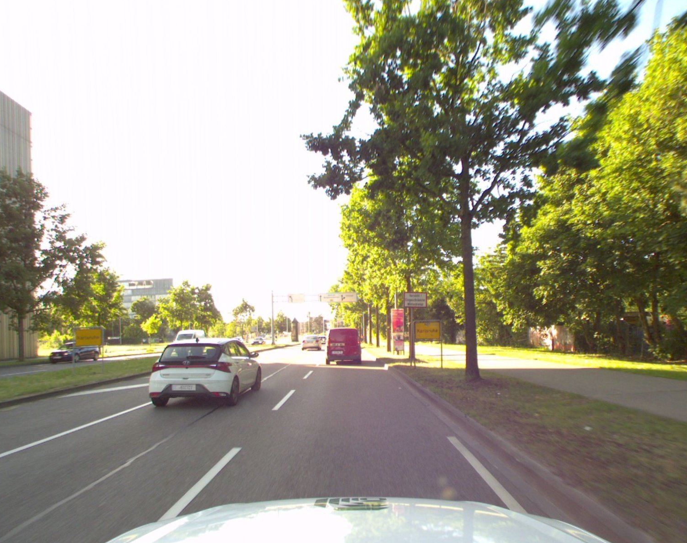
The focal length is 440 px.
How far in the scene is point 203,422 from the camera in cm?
745

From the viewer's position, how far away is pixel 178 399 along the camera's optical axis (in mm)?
7940

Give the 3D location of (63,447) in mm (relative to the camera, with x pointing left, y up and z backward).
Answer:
(3827, -2368, -5763)

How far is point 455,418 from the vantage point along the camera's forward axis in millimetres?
7076

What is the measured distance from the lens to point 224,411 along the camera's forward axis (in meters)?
8.37

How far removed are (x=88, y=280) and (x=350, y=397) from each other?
30227 millimetres

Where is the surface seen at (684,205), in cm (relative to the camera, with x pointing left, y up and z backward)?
(-1051, 193, -1396)

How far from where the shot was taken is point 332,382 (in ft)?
42.7

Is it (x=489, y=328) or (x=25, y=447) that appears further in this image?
(x=489, y=328)

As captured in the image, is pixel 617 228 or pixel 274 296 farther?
pixel 274 296

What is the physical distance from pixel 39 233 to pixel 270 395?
27.7m

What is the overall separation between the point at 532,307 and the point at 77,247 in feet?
108

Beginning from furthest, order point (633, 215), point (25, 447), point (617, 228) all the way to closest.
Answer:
point (617, 228) → point (633, 215) → point (25, 447)

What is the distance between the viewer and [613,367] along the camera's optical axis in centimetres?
1266

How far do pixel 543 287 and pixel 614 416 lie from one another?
51.1 feet

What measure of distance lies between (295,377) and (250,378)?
426 cm

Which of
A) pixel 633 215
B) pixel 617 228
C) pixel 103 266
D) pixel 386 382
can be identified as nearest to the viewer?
pixel 386 382

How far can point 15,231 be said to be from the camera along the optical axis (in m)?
30.7

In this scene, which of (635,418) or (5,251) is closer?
(635,418)

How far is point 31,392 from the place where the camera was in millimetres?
10377

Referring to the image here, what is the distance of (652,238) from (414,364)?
9.99 metres

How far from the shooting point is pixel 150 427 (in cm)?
704

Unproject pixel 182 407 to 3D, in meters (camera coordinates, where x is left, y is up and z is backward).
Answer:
(3.37, -2.82, -8.93)
